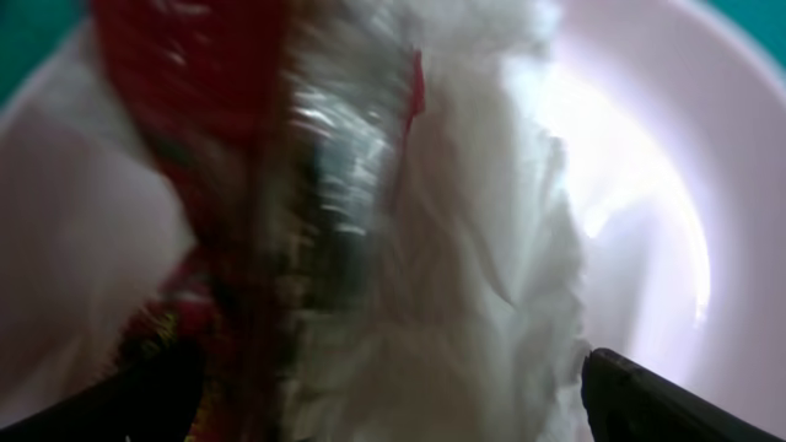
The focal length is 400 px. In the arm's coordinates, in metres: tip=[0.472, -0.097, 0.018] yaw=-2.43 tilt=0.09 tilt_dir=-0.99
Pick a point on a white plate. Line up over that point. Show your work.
White plate: pixel (667, 112)
Where the gripper would land: (389, 333)
Gap right in the image ~ 0.065 m
Gap up in the image ~ 0.057 m
Image right, in the arm's axes = (cos(yaw), sin(yaw)) = (cos(-2.43), sin(-2.43)) = (-0.757, -0.653)
Image up, in the arm's axes = (-sin(yaw), cos(yaw)) = (0.653, -0.757)
Move = gap right * image right + gap up * image up = 0.065 * (-0.757, -0.653) + 0.057 * (0.653, -0.757) = (-0.012, -0.086) m
Goal = tip + move = (0.472, -0.097) + (-0.012, -0.086) = (0.460, -0.183) m
Length of the move = sqrt((-0.012)**2 + (-0.086)**2) = 0.087 m
Lined up before moving (within 0.02 m)? 0.087 >= 0.02, so no
